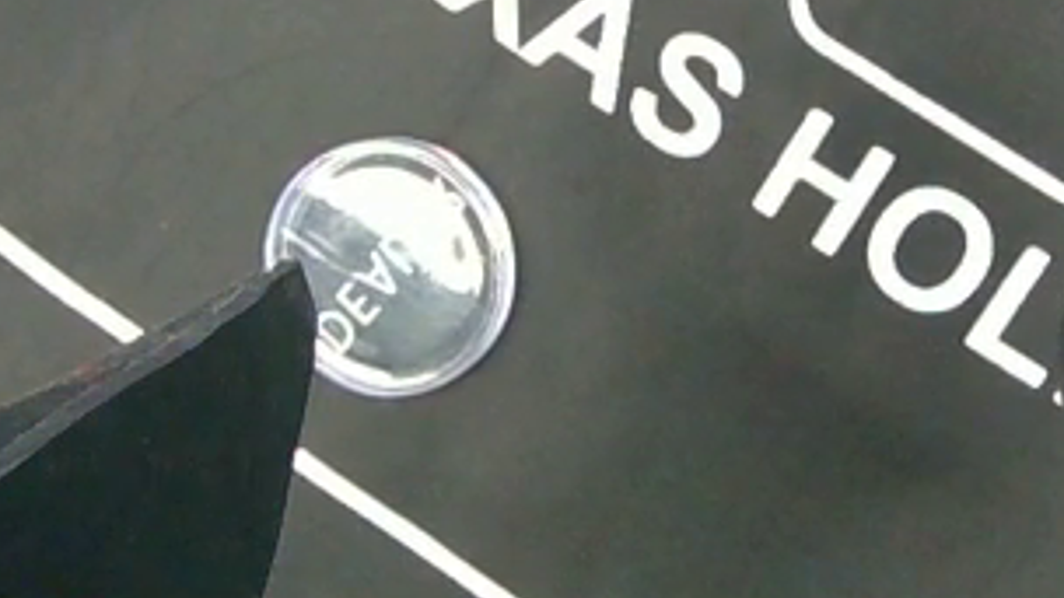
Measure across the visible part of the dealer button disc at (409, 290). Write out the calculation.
Actual size: about 5.0 cm
Opposite edges: (341, 148), (454, 381)
Size in pixels = sqrt((454 - 341)^2 + (381 - 148)^2) = 259 px
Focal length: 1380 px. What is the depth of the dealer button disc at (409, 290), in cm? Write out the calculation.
Distance from the camera = focal length * actual size / size in pixels = 1380 * 5.0 / 259 = 26.6 cm
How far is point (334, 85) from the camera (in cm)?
26.8
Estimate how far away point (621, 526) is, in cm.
26.2
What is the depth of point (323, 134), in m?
0.27
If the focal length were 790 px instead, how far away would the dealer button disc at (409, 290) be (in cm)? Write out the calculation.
Distance from the camera = focal length * actual size / size in pixels = 790 * 5.0 / 259 = 15.3 cm
